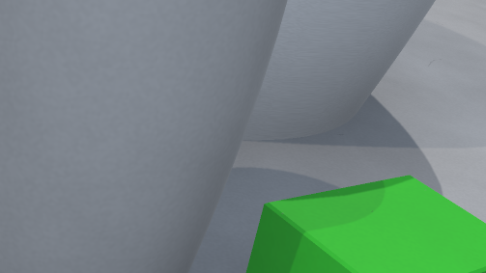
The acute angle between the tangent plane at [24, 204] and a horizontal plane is 83°.
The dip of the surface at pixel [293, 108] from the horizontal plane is 72°.
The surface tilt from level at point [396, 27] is 74°.
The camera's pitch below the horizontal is 23°.
